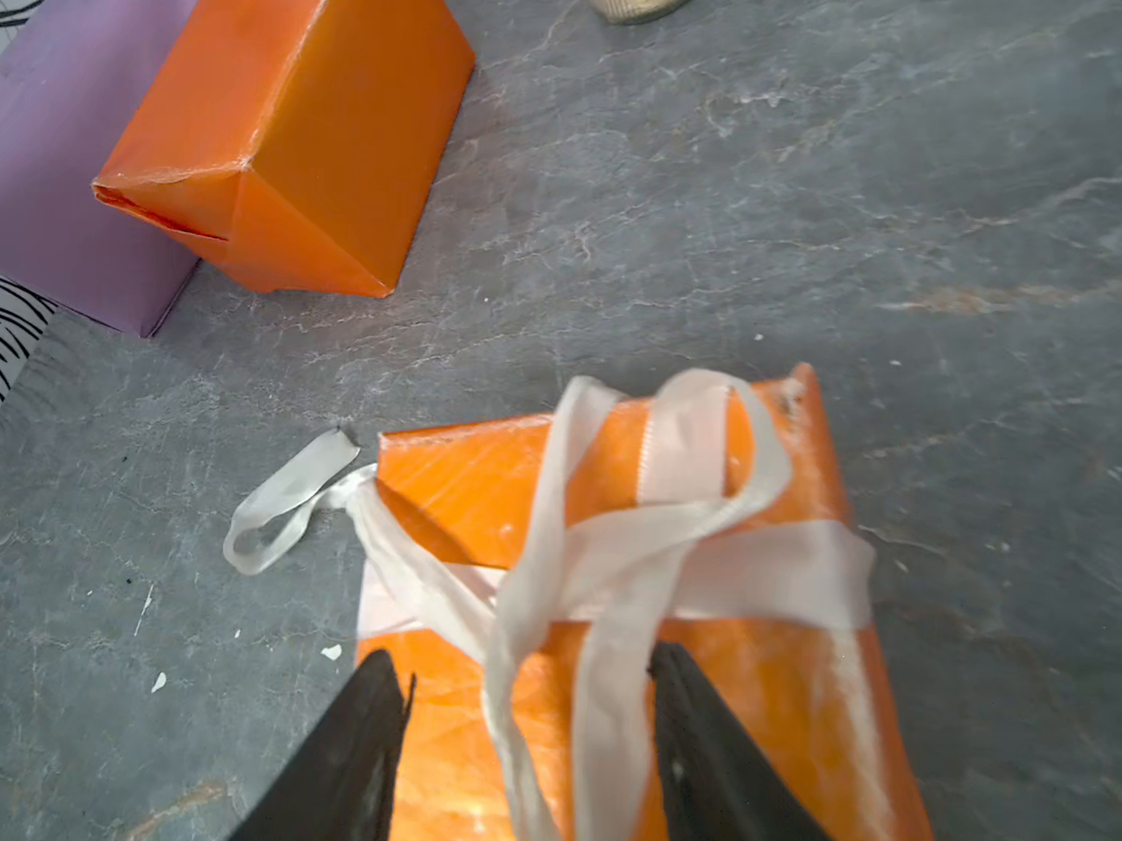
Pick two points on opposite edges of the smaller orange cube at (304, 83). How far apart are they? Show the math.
Actual span ≈ 16.6 cm
Edges: (190, 18), (438, 160)
Span in the image = √((438 − 190)² + (160 − 18)²) = 286 px
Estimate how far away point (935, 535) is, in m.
0.171
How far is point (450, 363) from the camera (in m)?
0.284
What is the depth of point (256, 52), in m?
0.272
